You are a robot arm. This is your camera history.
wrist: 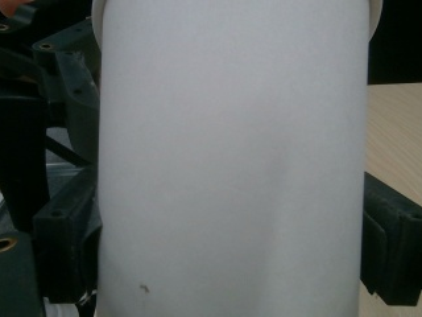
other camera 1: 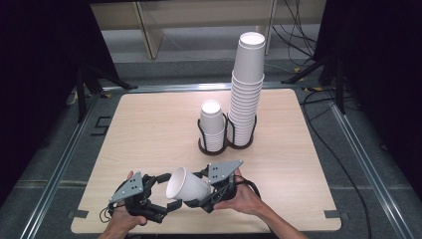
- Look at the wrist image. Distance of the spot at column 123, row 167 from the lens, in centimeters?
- about 6.3 cm
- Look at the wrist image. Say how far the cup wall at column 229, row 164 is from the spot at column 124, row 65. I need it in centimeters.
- about 3.2 cm
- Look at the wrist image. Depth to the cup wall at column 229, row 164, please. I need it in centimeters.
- about 5.5 cm
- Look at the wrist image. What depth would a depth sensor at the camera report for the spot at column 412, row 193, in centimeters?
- about 27.1 cm
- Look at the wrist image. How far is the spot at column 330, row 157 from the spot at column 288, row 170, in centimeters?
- about 1.2 cm
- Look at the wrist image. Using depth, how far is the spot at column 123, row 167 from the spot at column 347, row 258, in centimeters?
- about 5.5 cm
